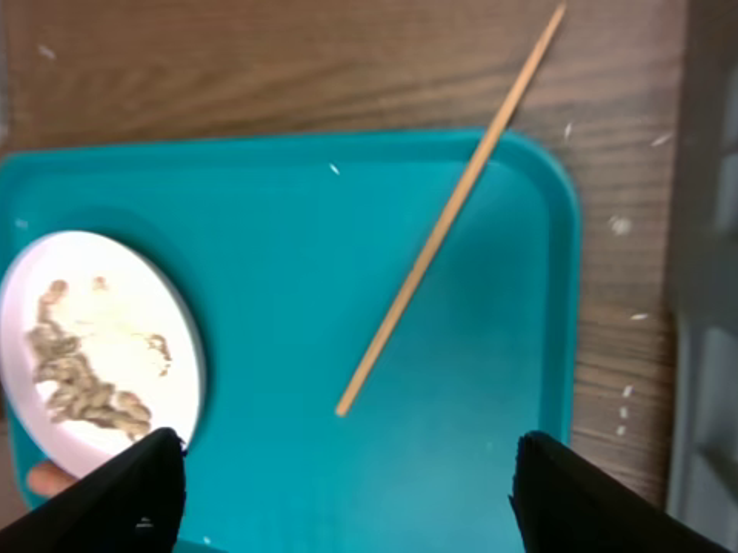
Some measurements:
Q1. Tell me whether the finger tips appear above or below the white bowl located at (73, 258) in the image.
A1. Below

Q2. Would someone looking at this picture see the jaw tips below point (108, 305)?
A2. Yes

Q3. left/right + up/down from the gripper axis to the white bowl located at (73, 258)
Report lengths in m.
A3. 0.200 m to the left and 0.067 m down

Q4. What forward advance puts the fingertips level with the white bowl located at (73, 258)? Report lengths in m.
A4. Approximately 0.257 m

